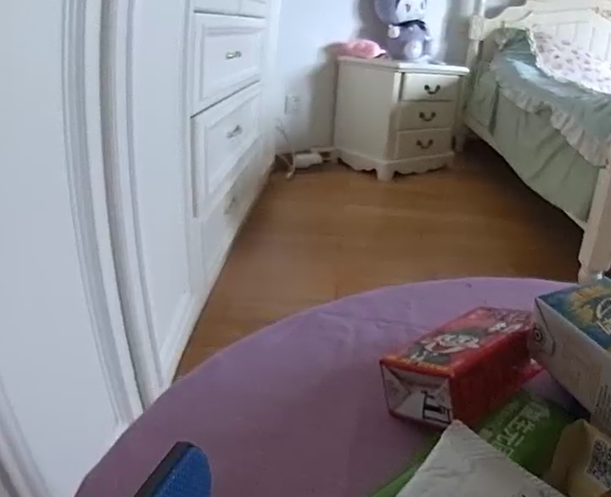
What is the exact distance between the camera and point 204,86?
1.188m

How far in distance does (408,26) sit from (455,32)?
0.620 meters

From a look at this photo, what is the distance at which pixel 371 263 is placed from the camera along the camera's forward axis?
172.6 cm

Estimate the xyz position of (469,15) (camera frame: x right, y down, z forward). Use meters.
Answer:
(0.976, -1.523, 3.024)

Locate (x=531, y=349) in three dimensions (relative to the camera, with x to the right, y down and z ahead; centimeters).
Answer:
(12.1, 5.4, 26.0)

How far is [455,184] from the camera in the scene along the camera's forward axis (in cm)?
256.9

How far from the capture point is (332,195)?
2.375m

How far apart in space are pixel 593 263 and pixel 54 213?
145.1 cm

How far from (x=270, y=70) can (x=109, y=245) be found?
151.0cm

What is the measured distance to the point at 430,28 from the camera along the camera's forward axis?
2.989 metres

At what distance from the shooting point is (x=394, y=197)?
235.8 centimetres

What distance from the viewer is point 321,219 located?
2.078 meters

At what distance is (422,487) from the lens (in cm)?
18.1

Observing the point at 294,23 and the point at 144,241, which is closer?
the point at 144,241

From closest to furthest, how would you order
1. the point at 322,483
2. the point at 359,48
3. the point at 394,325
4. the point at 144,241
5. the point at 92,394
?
the point at 322,483 < the point at 394,325 < the point at 92,394 < the point at 144,241 < the point at 359,48

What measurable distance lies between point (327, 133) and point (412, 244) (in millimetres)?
1155

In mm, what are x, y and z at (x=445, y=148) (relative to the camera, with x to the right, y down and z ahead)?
(761, -567, 2808)

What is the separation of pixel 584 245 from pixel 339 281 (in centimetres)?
77.6

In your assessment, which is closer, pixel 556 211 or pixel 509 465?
pixel 509 465

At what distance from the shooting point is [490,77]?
280.7 centimetres

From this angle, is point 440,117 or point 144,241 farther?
point 440,117

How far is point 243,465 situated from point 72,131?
1.807ft

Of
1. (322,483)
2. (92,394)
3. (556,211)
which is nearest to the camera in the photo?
(322,483)
